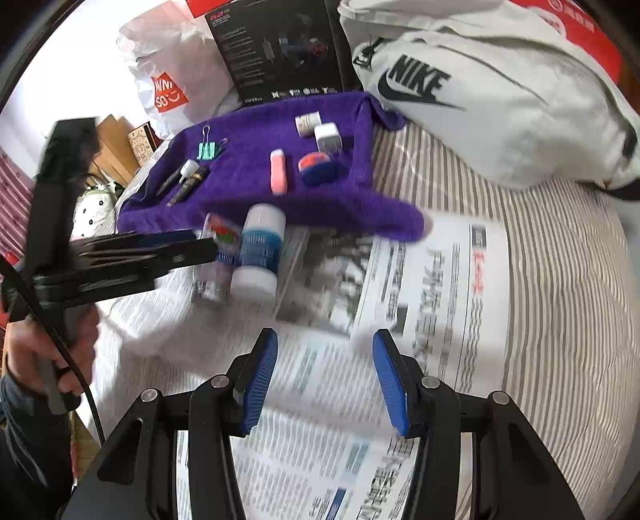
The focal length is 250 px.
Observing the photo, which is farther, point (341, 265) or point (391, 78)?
point (391, 78)

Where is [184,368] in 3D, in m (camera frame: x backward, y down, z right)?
(-0.175, 0.083, -0.121)

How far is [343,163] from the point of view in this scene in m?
0.244

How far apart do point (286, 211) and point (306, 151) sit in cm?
11.7

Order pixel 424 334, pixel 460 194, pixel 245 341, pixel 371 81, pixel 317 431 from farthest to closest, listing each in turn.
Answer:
pixel 371 81 > pixel 460 194 > pixel 245 341 > pixel 424 334 > pixel 317 431

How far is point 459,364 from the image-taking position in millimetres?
142

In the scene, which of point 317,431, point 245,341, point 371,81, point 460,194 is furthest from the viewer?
point 371,81

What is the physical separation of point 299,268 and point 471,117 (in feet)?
0.719

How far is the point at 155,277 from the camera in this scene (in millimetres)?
114

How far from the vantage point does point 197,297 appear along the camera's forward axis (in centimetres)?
21.1

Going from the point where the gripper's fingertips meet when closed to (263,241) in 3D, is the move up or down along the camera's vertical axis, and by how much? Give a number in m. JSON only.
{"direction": "up", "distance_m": 0.059}

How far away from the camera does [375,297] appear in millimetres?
179

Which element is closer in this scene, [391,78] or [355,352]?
[355,352]

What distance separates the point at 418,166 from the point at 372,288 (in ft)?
0.496

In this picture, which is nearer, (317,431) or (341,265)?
(317,431)

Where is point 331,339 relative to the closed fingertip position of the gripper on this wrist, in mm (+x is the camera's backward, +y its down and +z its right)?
(-42, 12, 3)

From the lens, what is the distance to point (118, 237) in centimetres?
15.9

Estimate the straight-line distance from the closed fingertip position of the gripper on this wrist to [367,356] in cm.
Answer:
4.6

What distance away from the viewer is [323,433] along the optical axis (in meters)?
0.136

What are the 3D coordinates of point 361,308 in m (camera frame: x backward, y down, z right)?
(-0.177, 0.027, 0.026)

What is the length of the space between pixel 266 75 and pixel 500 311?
1.569ft

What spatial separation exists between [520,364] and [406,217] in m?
0.145

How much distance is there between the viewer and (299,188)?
0.240 meters

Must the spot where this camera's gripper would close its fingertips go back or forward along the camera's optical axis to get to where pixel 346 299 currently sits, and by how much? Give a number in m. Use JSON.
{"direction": "forward", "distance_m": 0.054}

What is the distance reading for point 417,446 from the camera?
4.74 inches

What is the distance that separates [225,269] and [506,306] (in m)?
0.222

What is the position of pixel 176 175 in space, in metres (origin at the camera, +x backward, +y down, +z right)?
(-0.304, -0.146, -0.226)
